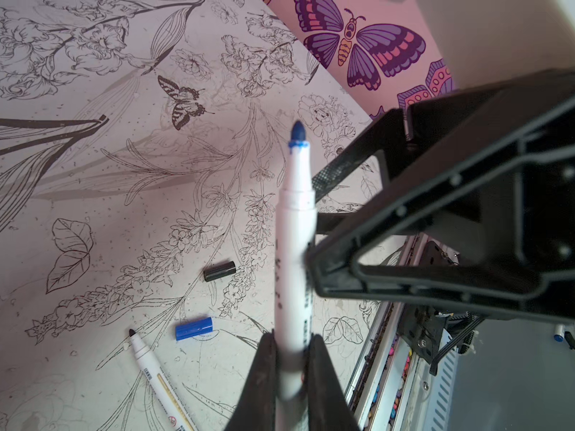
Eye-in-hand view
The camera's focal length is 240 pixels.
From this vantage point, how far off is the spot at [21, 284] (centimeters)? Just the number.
21.1

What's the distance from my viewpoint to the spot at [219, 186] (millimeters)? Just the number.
326

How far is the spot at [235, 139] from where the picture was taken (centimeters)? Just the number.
36.9

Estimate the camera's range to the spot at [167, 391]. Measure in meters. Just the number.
0.216

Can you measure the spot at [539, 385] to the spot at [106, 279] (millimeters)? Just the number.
712

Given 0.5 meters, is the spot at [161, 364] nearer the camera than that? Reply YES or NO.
YES

